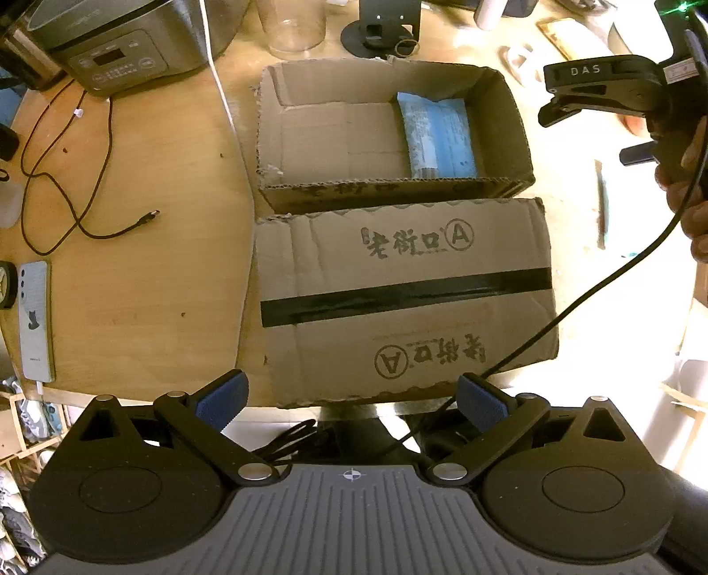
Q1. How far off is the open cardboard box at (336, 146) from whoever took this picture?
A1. Roughly 30.3 centimeters.

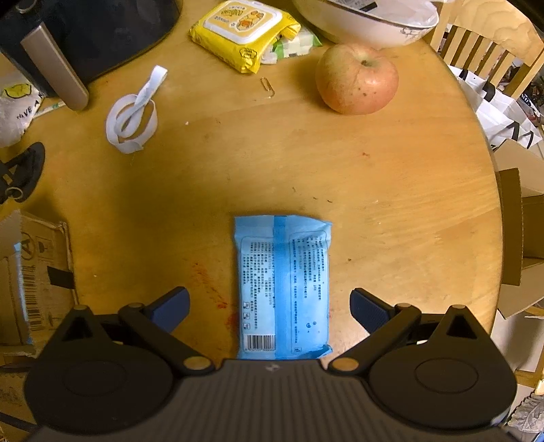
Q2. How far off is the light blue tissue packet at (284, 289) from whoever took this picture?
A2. Roughly 19.1 centimeters.

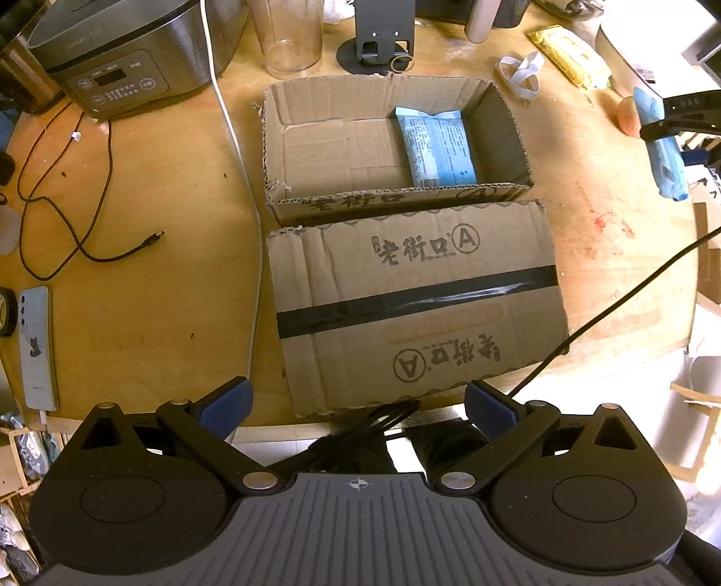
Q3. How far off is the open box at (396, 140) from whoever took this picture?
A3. Roughly 32.7 centimeters.

